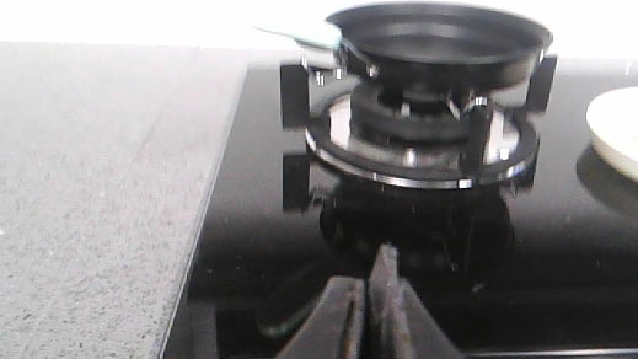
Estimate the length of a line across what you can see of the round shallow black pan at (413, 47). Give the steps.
Real size ≈ 13.2 cm
Edges: (338, 47), (545, 47)
Size in pixels = 545 - 338 = 207 px
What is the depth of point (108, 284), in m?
0.303
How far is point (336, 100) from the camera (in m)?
0.480
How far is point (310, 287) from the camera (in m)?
0.304
